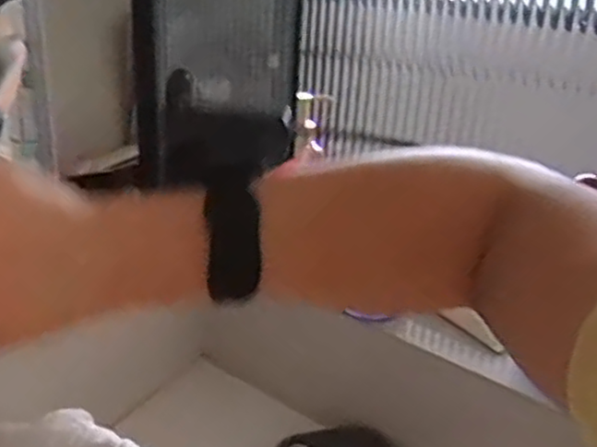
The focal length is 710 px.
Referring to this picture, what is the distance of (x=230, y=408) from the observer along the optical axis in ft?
2.675

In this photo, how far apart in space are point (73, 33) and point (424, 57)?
1309 millimetres

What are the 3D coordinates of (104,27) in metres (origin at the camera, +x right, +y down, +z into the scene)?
(-0.189, -0.192, 0.665)

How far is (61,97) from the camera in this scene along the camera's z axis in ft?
2.330

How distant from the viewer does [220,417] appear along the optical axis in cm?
80.7

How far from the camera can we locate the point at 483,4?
200.6 cm

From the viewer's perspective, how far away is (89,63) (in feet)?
2.274

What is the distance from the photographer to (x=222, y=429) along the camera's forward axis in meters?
0.799

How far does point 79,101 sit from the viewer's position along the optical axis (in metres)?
0.713

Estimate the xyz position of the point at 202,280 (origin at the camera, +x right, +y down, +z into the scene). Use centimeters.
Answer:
(-4.8, 2.8, 34.8)

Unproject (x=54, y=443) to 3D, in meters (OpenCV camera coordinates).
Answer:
(-0.178, 0.160, 0.510)

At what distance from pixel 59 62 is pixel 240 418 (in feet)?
1.435

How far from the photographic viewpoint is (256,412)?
0.820 metres

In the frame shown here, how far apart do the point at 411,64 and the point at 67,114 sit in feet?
3.866

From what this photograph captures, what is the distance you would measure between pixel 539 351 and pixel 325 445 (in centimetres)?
45.5

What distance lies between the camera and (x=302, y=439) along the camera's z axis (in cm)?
75.0

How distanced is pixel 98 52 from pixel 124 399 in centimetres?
37.7
